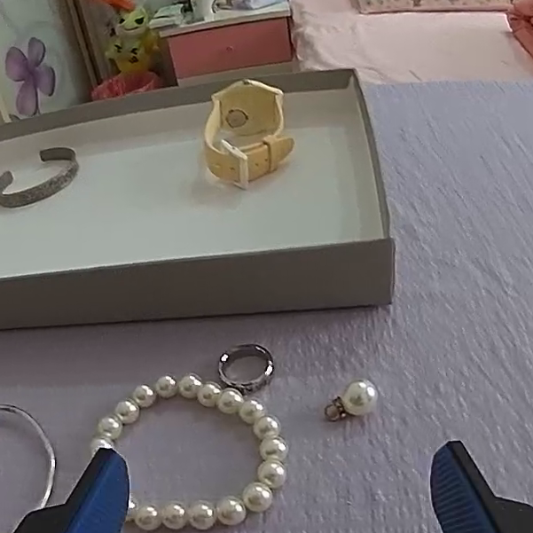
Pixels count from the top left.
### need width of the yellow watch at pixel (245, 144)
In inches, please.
2.0 in.

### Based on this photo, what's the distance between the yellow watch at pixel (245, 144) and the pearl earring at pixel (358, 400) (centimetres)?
18.8 cm.

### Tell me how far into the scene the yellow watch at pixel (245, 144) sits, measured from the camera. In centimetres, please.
31.5 cm.

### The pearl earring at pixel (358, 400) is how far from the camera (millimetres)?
189 mm.

